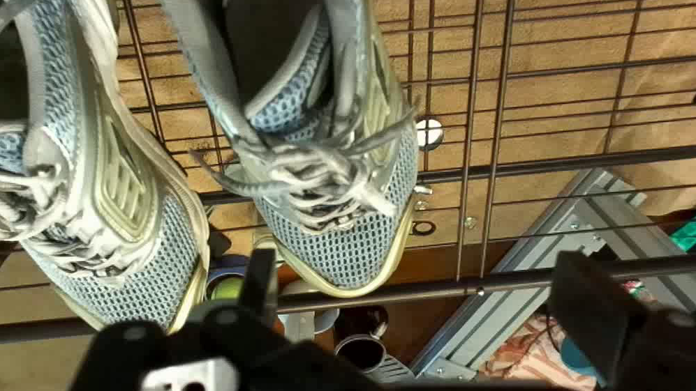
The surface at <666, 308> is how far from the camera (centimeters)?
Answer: 12.3cm
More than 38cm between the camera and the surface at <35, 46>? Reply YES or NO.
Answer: NO
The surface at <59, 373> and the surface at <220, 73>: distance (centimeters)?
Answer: 202.0cm
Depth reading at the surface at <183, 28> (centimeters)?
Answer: 18.5cm
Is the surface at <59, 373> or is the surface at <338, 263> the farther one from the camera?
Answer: the surface at <59, 373>
